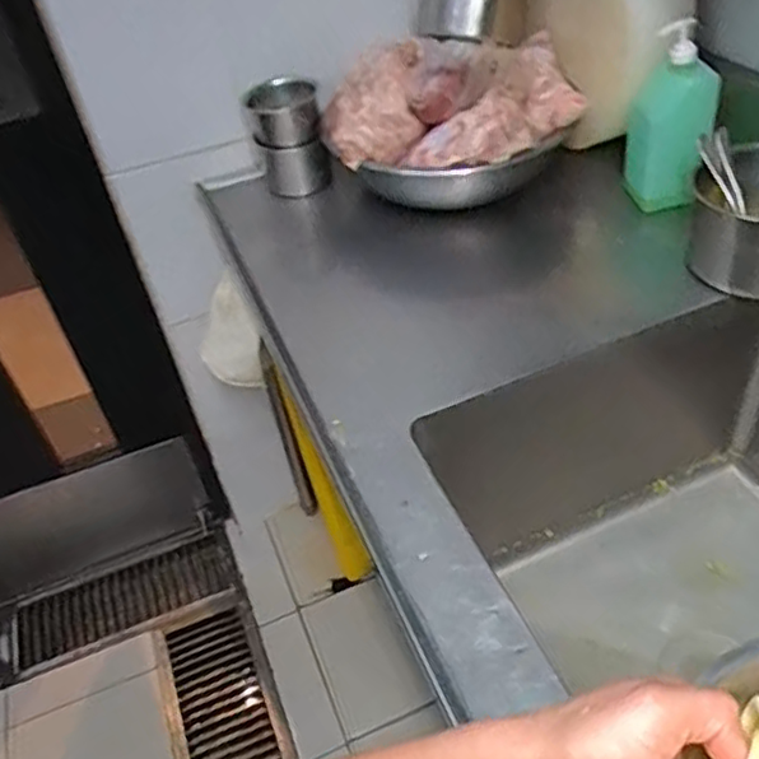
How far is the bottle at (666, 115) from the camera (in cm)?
99.7
